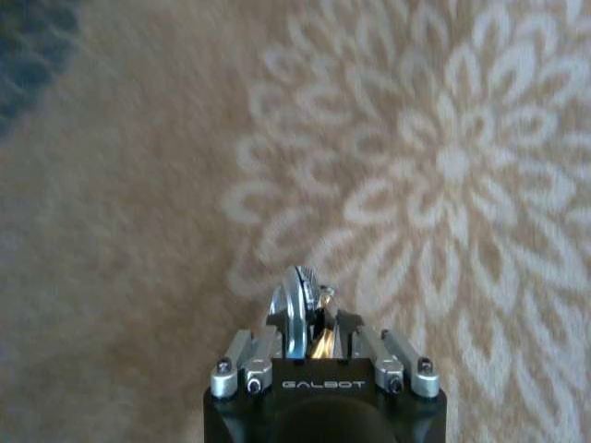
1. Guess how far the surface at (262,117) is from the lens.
About 11.8 inches.
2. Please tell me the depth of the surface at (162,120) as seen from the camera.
About 12.2 inches.
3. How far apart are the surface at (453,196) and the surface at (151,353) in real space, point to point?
About 11.2 inches.
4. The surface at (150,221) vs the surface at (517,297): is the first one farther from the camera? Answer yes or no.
Yes.
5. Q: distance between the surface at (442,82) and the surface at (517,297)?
About 6.4 inches.
